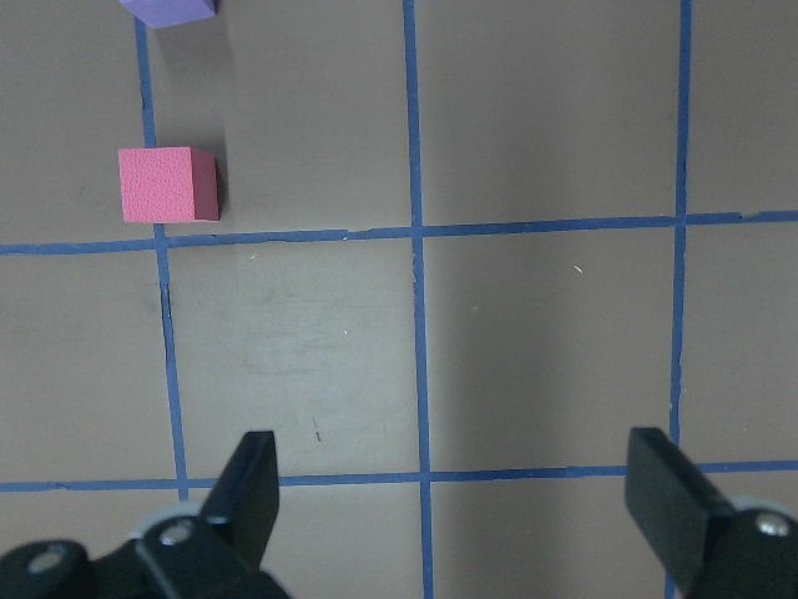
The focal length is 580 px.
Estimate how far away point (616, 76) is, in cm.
51.3
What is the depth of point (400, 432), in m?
0.56
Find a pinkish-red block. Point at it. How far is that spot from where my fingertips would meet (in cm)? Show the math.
Where the fingertips would meet: at (451, 439), depth: about 15.9 cm
Pinkish-red block: at (167, 181), depth: about 47.4 cm
Ahead = object depth - fingertip depth = 47.4 - 15.9 = 31.5 cm
Right of the fingertips: about -20.8 cm
Down from the fingertips: about -13.3 cm
Straight-line distance = sqrt(ahead^2 + right^2 + down^2) = sqrt(31.5^2 + (-20.8)^2 + (-13.3)^2) = 40.0 cm
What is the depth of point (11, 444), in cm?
57.1
